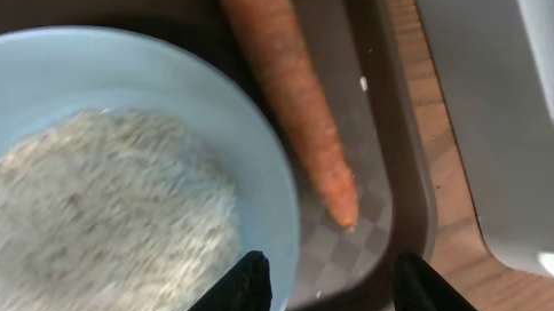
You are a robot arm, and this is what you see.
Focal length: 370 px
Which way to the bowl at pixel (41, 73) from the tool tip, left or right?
Left
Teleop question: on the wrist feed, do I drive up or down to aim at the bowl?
Up
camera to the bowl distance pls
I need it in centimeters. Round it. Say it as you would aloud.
Twelve centimetres
